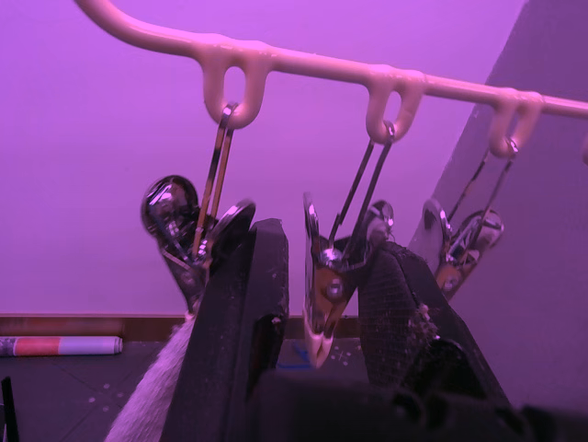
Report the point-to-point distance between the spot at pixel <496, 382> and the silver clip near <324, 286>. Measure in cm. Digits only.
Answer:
4.5
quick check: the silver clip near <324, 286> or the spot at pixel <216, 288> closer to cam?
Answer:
spot at pixel <216, 288>
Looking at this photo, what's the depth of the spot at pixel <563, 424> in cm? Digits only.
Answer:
5.4
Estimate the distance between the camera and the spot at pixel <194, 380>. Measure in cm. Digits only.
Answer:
6.7
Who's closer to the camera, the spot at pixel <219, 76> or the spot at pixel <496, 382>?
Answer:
spot at pixel <496, 382>
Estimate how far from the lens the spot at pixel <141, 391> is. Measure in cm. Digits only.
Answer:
7.8
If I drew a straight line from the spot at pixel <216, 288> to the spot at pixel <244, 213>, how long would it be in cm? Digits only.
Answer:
2.4
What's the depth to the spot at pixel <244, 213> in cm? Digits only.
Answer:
8.9
